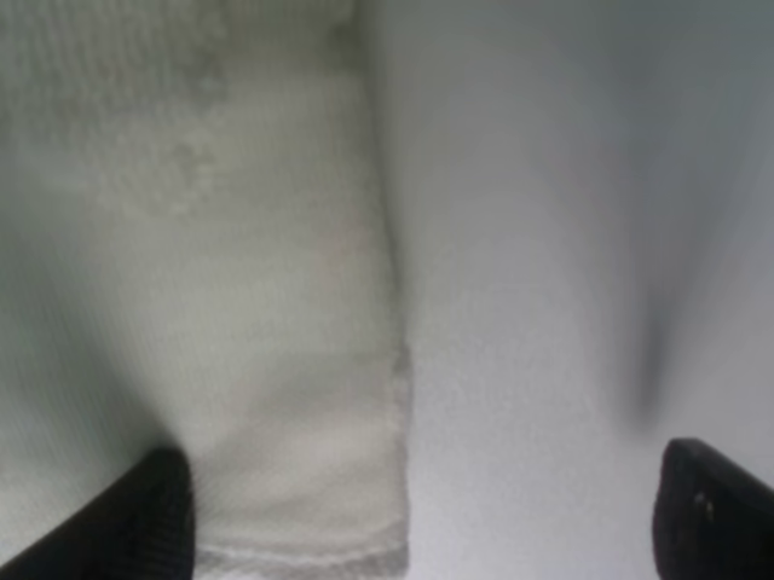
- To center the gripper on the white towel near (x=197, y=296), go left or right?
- Left
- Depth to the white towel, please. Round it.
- 11 cm
